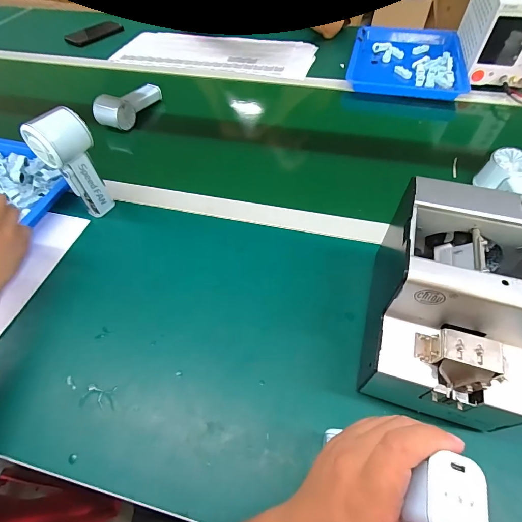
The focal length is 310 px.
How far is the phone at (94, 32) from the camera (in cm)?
97.1
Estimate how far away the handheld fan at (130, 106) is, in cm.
66.2
